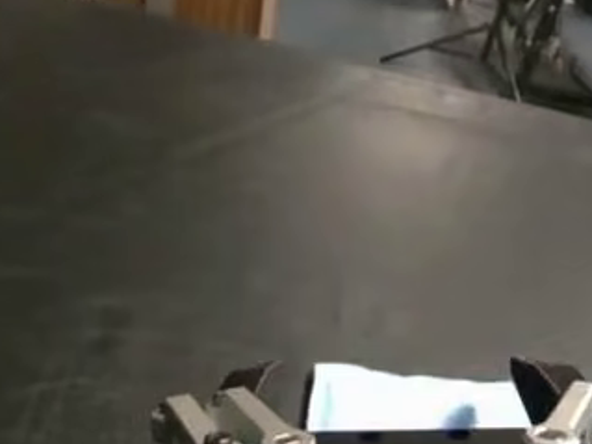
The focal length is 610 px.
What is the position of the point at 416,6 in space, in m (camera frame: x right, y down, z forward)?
(0.554, -0.980, 2.742)

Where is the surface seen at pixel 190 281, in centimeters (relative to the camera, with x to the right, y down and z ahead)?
(-4.1, 2.4, 25.1)

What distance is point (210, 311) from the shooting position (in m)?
0.241

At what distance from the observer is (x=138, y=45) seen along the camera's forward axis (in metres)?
0.380

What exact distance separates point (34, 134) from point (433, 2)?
282.1 centimetres

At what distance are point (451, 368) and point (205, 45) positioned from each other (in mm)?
261

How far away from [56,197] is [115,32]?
0.154 m

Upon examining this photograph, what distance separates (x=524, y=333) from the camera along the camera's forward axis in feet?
0.859

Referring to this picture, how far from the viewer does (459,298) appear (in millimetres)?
270

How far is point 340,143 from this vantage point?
34.5 centimetres

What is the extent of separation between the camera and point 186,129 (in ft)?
1.075

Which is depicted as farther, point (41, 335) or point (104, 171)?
point (104, 171)

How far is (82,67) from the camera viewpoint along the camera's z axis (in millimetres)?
352

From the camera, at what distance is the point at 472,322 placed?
0.856 ft

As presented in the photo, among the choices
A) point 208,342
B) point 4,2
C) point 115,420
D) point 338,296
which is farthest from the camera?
point 4,2

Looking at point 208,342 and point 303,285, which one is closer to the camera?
point 208,342

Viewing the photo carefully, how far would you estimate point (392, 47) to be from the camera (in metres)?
2.372

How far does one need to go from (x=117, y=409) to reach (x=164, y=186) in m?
0.115

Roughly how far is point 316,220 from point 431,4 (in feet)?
9.108

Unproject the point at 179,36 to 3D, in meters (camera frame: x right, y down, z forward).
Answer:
(-0.072, -0.117, 0.398)

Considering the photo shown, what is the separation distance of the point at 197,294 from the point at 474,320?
0.389 feet

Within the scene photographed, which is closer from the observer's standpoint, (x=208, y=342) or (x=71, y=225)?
(x=208, y=342)

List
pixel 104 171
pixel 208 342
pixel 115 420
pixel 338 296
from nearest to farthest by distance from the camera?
pixel 115 420 < pixel 208 342 < pixel 338 296 < pixel 104 171
